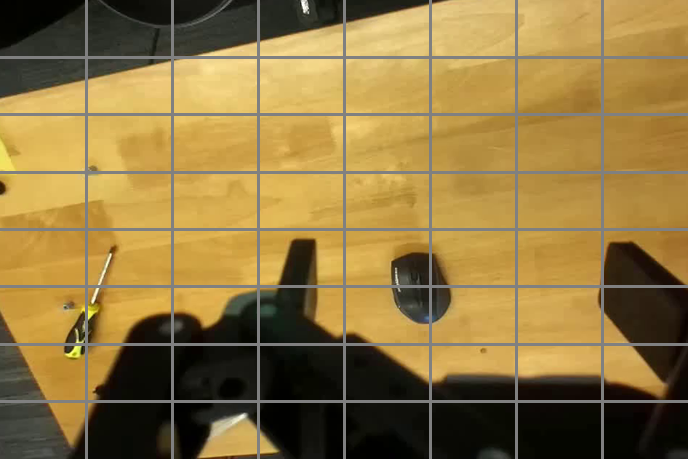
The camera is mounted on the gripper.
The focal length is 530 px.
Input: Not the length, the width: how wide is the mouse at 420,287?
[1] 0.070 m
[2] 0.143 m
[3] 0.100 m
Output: [1] 0.070 m
